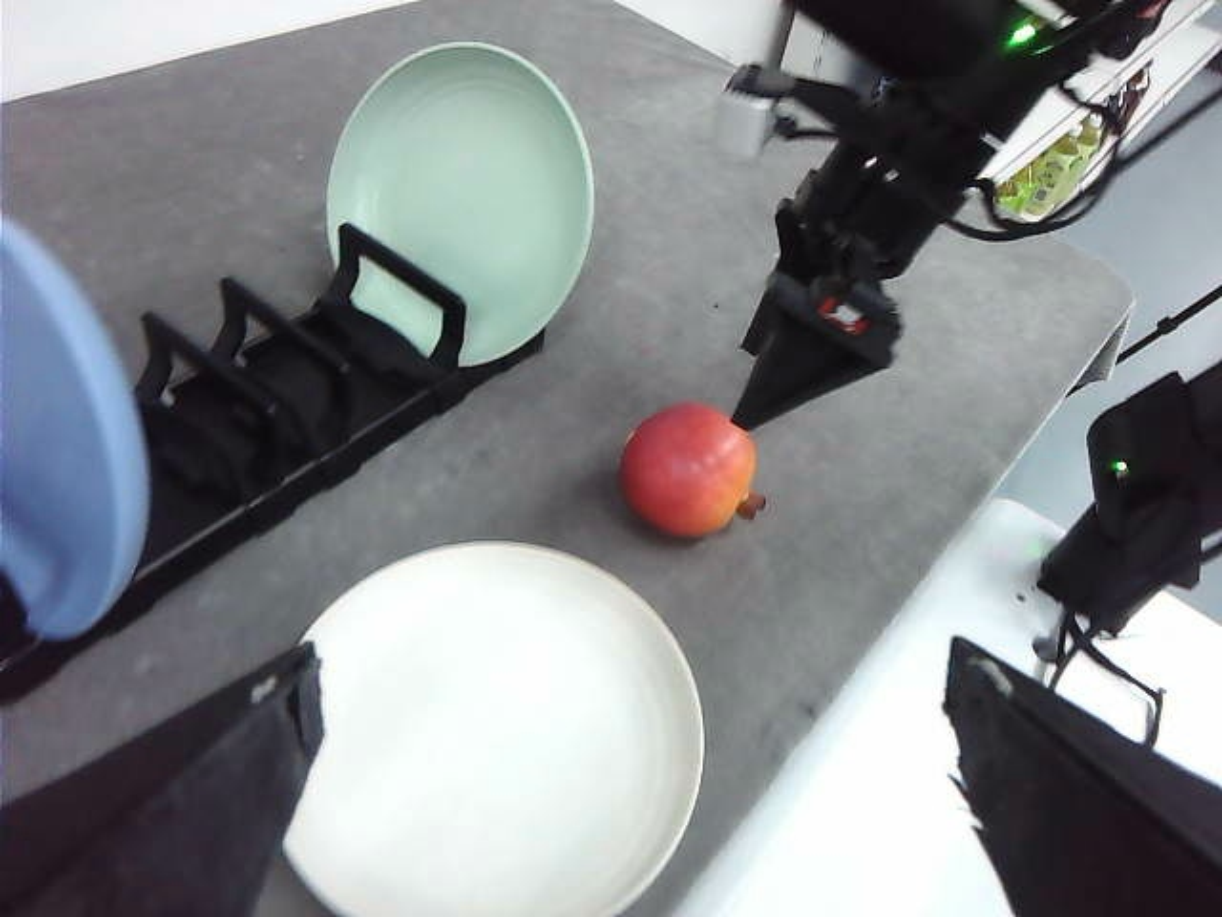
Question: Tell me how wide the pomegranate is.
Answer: 8.2 cm

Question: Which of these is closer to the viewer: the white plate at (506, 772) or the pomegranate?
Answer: the white plate

